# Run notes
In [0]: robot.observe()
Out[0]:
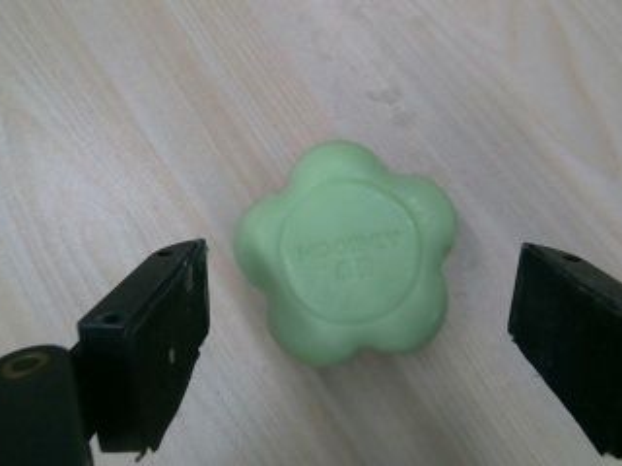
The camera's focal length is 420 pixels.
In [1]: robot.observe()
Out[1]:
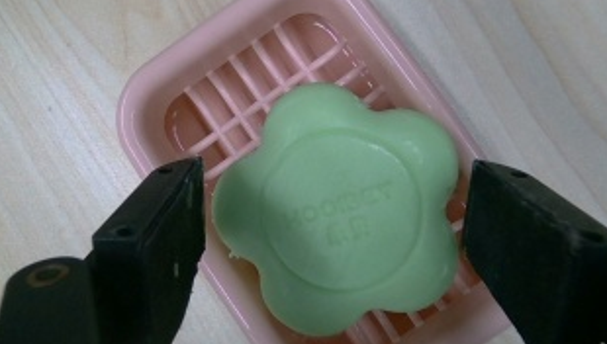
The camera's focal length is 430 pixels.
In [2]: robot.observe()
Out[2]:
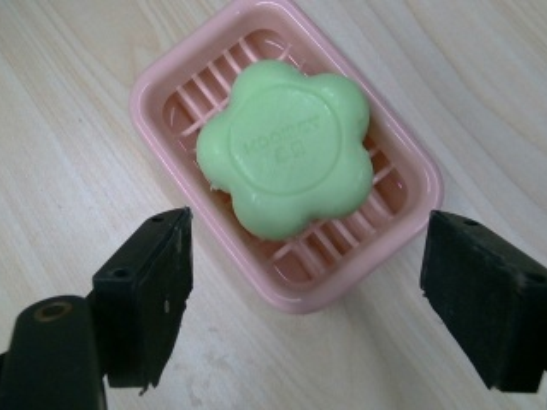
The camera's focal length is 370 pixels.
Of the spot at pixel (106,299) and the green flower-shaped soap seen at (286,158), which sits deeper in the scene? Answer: the green flower-shaped soap seen at (286,158)
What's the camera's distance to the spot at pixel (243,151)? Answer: ~127 mm
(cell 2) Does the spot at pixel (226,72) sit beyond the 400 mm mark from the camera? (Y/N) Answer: N
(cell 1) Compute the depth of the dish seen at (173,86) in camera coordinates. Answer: ~127 mm
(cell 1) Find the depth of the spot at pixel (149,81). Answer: ~124 mm
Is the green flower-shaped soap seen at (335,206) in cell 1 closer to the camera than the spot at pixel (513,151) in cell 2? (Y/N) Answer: Y
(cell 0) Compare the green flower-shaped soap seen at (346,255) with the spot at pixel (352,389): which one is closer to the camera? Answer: the green flower-shaped soap seen at (346,255)
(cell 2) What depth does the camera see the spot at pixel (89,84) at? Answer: ~192 mm
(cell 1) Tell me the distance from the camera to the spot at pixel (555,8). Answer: ~150 mm
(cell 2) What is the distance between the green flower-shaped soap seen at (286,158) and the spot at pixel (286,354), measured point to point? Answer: ~95 mm
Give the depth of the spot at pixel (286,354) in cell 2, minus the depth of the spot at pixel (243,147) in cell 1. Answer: 31 mm
